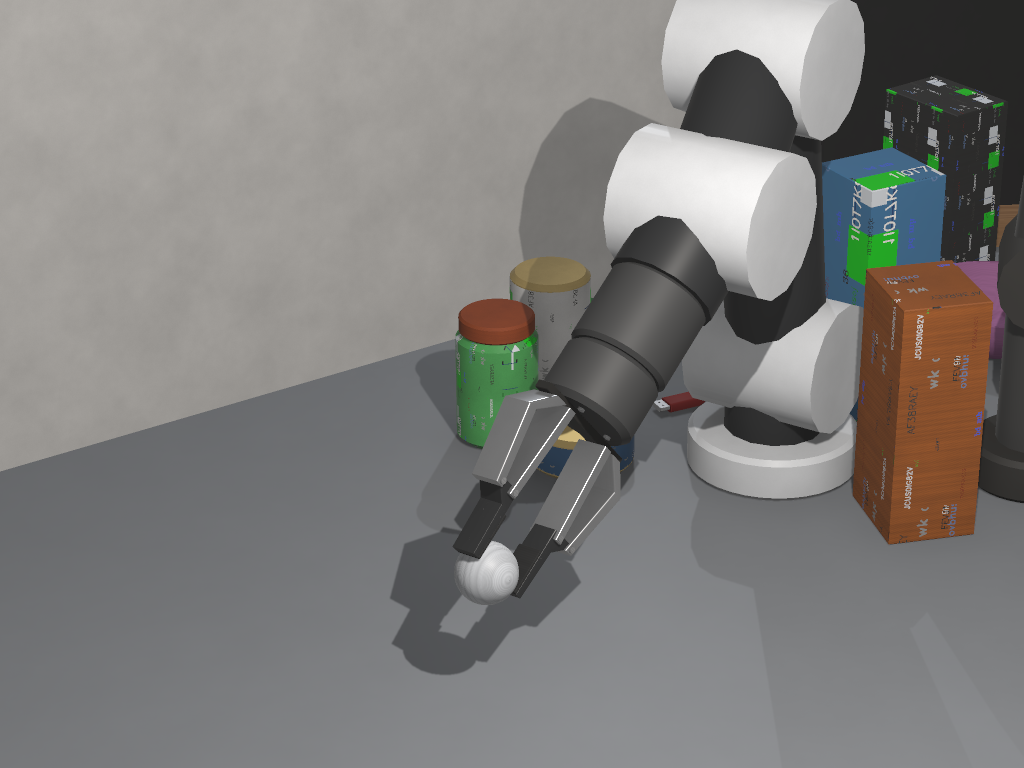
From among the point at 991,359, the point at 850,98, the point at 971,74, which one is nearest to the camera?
the point at 850,98

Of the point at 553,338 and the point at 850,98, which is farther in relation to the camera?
the point at 553,338

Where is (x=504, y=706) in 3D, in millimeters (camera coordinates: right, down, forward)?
(-5, 217, 1724)

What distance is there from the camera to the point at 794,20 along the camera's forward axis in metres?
1.793

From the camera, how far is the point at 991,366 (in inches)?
86.36

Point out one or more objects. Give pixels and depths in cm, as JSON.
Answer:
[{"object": "box", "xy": [921, 400], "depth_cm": 186.8}, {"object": "jar", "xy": [492, 362], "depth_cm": 201.7}]

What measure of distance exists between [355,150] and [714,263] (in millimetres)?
839

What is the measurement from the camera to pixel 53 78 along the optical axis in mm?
2284

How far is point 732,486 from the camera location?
6.505 ft

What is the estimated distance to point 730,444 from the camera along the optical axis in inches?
78.35

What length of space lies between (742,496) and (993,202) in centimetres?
49.2

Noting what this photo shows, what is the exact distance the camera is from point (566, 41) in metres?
2.602

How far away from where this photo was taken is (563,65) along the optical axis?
2611 millimetres

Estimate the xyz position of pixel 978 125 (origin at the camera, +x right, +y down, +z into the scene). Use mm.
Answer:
(414, -230, 2271)

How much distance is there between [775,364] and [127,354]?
75.2cm

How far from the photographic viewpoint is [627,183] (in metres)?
1.750

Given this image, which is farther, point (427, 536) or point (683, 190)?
point (427, 536)

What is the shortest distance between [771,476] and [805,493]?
3.2 centimetres
